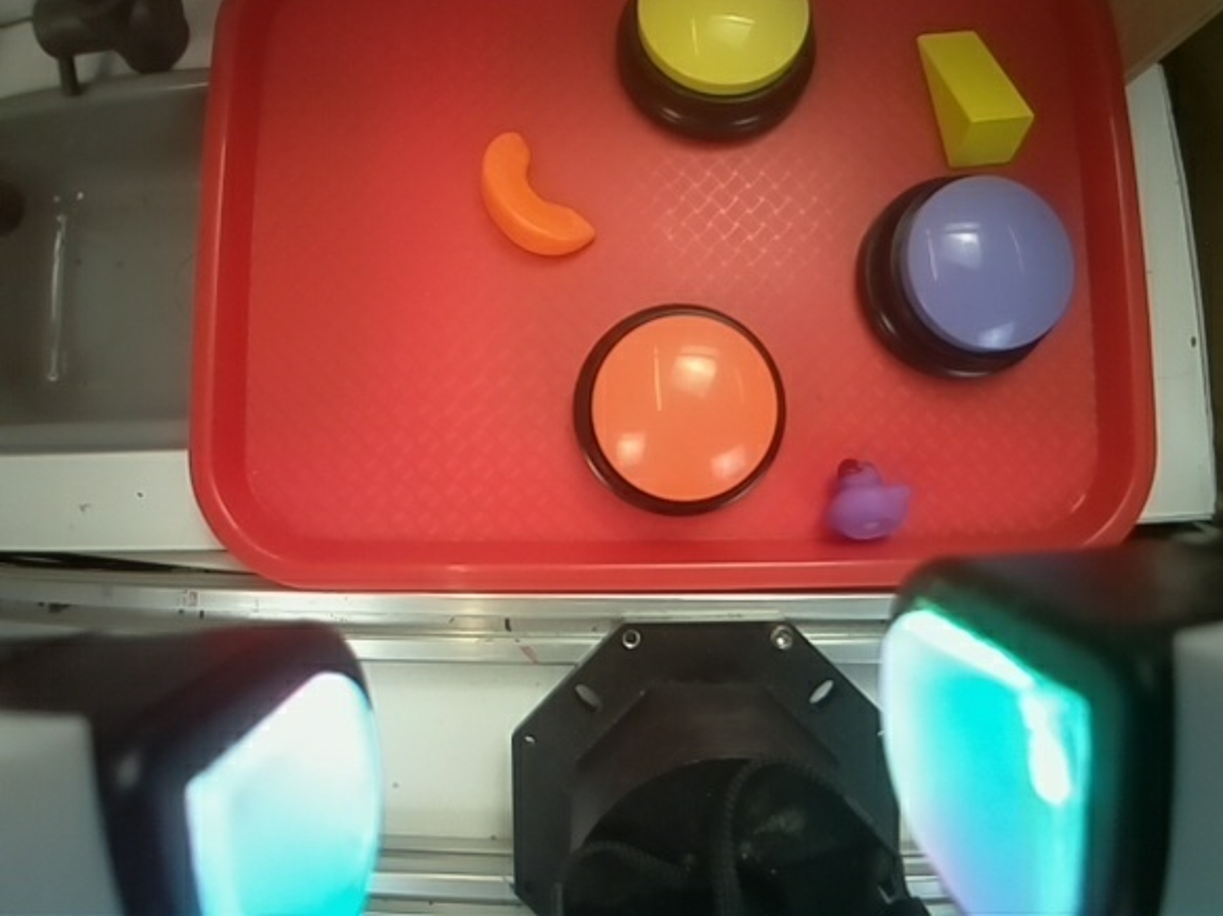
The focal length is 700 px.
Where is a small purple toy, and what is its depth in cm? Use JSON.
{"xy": [868, 504], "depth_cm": 28.8}
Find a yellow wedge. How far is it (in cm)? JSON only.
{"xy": [971, 100], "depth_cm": 29.8}
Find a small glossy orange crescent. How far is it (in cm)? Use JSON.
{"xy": [531, 198], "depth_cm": 30.1}
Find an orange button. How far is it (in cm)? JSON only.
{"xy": [678, 407], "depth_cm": 27.4}
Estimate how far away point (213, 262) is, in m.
0.295
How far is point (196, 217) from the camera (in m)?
0.297
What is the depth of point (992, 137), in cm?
30.0
